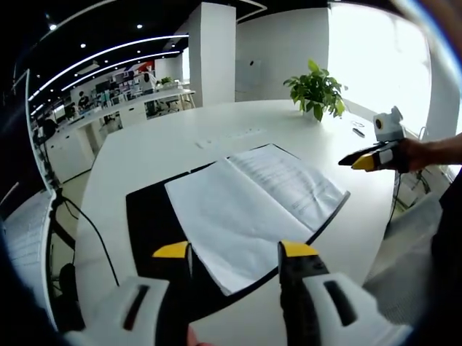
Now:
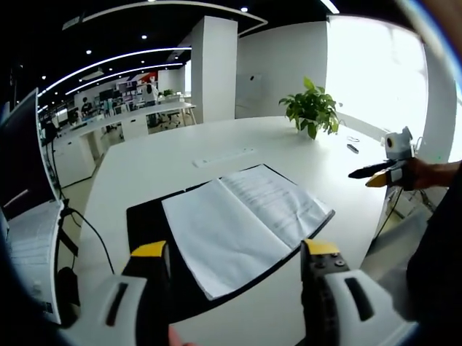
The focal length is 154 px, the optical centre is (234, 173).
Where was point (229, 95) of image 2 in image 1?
[228, 80]
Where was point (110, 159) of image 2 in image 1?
[108, 146]
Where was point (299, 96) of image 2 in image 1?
[303, 78]
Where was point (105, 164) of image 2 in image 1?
[103, 151]
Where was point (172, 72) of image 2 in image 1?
[169, 60]
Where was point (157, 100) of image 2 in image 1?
[155, 88]
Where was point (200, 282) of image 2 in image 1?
[215, 276]
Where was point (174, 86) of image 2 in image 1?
[172, 74]
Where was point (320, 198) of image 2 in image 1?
[333, 178]
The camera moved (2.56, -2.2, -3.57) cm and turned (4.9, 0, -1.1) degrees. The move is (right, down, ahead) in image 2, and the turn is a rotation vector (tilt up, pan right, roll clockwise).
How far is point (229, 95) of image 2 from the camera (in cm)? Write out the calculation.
Same point in image 1: (228, 80)
Lens distortion: too large to triangulate
Depth by eye ≈ 282.3 cm
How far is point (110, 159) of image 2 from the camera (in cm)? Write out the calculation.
Same point in image 1: (108, 146)
Lens distortion: too large to triangulate
Depth by eye ≈ 61.0 cm
